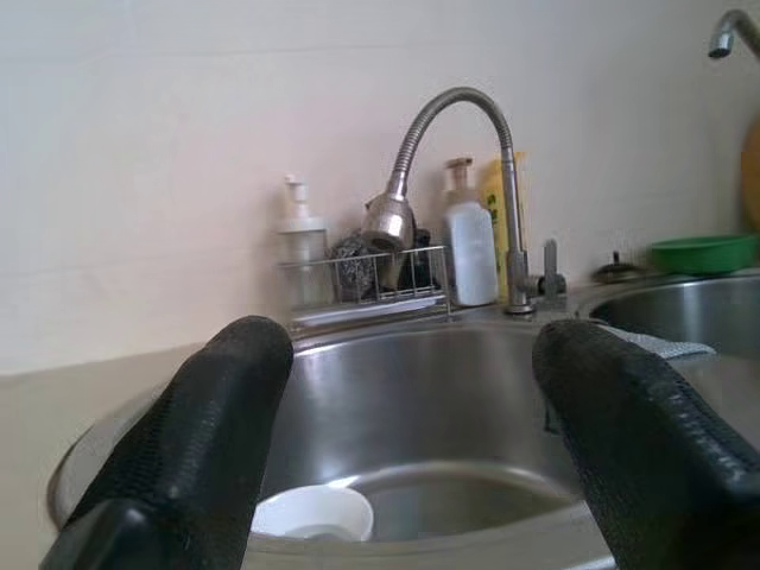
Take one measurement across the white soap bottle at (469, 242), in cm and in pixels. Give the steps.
True span ≈ 18.3 cm
Endpoints: (460, 160), (476, 305)
Apparent span = √((476 − 460)² + (305 − 160)²) = 146 px
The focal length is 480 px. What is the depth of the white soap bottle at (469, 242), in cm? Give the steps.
Distance from the camera = focal length × true span ÷ apparent span = 480 × 18.3 ÷ 146 = 60.2 cm
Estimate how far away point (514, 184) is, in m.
0.543
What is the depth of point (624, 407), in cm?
7.1
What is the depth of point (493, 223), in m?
0.632
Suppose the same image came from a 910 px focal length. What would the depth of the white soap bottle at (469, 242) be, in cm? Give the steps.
Distance from the camera = focal length × true span ÷ apparent span = 910 × 18.3 ÷ 146 = 114.1 cm
